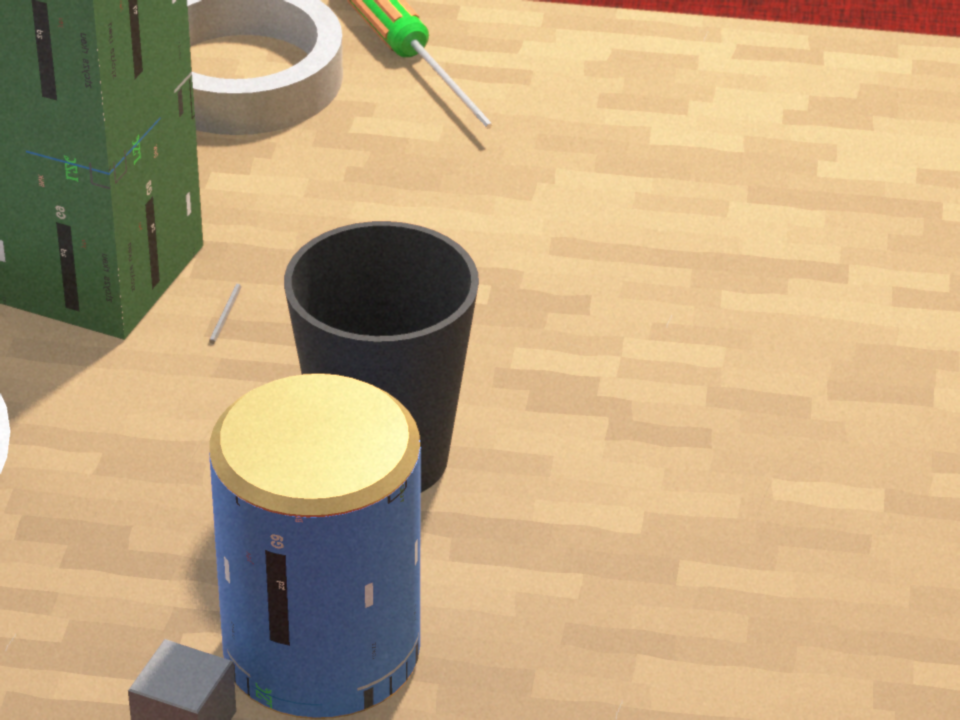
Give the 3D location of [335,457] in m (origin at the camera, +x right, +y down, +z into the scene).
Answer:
(-0.050, 0.034, 0.911)

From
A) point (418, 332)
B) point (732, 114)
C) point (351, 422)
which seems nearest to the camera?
point (351, 422)

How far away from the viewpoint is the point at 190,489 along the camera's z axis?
105.9cm

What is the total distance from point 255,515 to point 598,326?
282mm

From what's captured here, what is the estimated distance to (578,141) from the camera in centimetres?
125.1

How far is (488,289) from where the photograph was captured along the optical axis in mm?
1162

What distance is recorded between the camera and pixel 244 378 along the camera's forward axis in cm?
111.3

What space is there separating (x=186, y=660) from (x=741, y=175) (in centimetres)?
41.3

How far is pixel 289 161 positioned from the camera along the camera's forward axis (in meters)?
1.235

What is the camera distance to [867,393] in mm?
1111

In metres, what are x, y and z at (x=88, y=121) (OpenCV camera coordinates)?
(-0.158, -0.096, 1.061)

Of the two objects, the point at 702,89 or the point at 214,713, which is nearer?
the point at 214,713

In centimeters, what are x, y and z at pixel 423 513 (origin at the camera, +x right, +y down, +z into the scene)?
(-2.3, 6.1, 105.0)

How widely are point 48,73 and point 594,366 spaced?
261mm

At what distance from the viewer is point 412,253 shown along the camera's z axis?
104.8 centimetres

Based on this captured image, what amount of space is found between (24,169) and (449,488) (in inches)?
8.76

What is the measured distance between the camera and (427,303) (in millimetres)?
1056

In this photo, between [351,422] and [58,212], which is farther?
[58,212]

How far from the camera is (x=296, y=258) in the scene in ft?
3.366

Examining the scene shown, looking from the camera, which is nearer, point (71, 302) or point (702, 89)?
point (71, 302)

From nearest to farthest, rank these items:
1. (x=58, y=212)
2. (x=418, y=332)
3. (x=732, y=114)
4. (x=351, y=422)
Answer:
(x=351, y=422), (x=418, y=332), (x=58, y=212), (x=732, y=114)

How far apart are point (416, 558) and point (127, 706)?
0.123 metres

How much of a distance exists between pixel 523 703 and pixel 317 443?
5.29 inches
